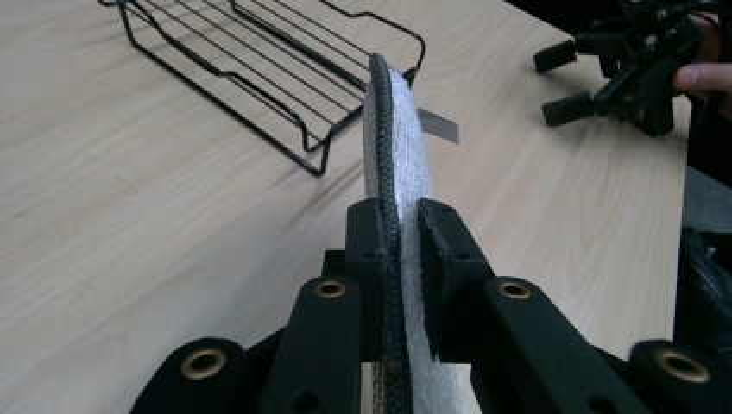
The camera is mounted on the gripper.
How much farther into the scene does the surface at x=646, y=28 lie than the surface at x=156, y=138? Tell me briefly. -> 77 mm behind.
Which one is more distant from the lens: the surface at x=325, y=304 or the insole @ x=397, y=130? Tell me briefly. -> the insole @ x=397, y=130
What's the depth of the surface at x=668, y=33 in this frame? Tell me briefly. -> The surface at x=668, y=33 sits about 308 mm away.
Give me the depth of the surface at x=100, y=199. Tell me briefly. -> Roughly 212 mm.
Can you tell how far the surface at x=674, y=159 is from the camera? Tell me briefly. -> Roughly 377 mm from the viewpoint.
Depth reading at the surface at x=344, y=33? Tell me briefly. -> 381 mm from the camera.
